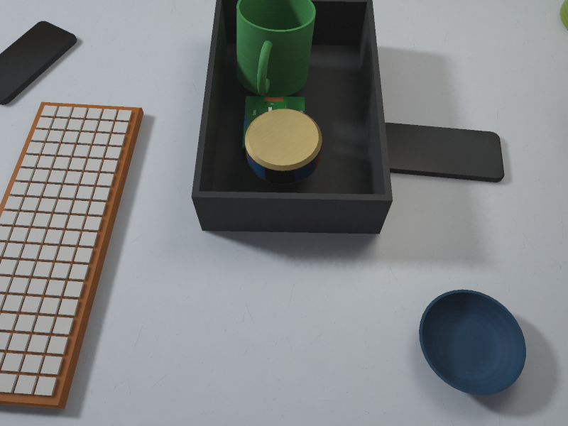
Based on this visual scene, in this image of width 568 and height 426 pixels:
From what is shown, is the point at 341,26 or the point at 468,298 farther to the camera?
the point at 341,26

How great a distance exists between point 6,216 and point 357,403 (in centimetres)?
42.3

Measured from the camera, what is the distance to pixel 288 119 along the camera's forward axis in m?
0.55

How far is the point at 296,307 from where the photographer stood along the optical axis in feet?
1.67

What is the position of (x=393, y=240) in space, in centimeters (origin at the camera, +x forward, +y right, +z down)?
(54.7, 12.3, 3.1)

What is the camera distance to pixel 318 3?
62.9 centimetres

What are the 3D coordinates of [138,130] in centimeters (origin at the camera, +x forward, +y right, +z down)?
(61.3, -18.3, -10.3)

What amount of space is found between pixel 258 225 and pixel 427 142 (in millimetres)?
237

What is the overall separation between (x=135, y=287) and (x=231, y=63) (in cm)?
33.4

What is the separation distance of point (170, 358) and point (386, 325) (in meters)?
0.22

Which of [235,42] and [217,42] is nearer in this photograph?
[217,42]

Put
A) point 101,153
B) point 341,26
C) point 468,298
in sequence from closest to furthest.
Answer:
point 468,298 < point 101,153 < point 341,26

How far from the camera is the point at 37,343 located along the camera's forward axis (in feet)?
1.55

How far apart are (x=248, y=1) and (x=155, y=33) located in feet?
0.62

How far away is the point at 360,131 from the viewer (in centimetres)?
61.6

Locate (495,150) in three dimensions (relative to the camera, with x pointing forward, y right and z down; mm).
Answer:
(597, 258, -77)

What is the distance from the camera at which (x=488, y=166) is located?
0.58 metres

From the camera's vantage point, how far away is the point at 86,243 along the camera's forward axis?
525 mm

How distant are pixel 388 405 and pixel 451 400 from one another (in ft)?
0.20

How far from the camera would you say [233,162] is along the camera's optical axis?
0.59 metres

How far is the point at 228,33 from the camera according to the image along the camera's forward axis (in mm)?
674

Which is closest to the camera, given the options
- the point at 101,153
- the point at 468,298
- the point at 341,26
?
the point at 468,298
